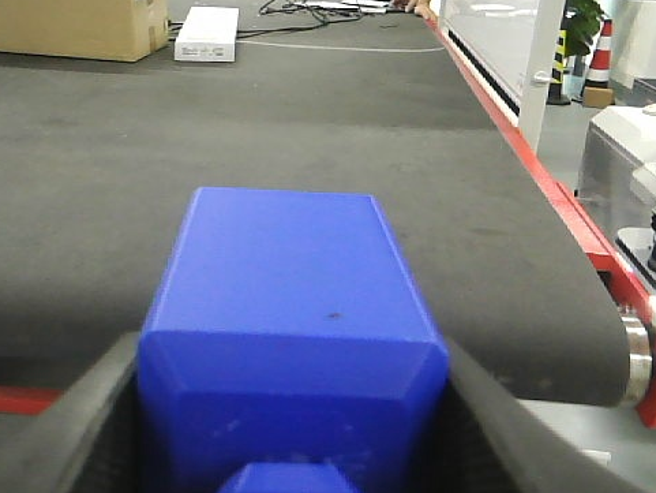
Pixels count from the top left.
**What is the Euclidean distance between the spot at x=8, y=179 and the spot at x=263, y=4? Answer in inches. Tell me briefly.**
approx 76.6 inches

**How far would I have to move to get from the spot at x=347, y=142 to the spot at x=254, y=18 in a straight line? Answer in inches. Answer in a sentence.**
The distance is about 52.9 inches.

**Where in the image can you see the conveyor?**
x=59, y=168

